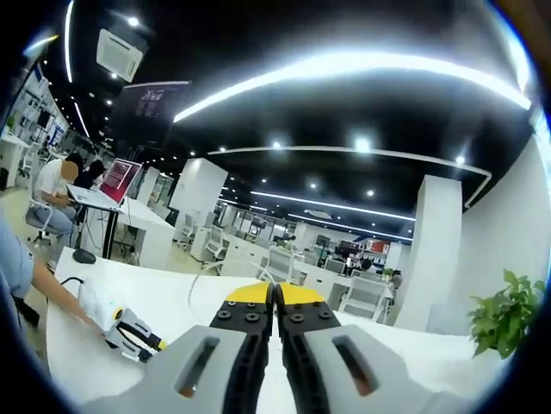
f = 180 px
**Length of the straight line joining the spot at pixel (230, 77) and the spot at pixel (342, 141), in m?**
1.96 meters

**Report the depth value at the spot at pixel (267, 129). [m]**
3.07 meters

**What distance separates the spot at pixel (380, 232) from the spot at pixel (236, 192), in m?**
4.23 meters

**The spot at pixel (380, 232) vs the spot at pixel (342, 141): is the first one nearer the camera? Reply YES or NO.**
NO

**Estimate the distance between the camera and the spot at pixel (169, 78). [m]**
2.10 meters

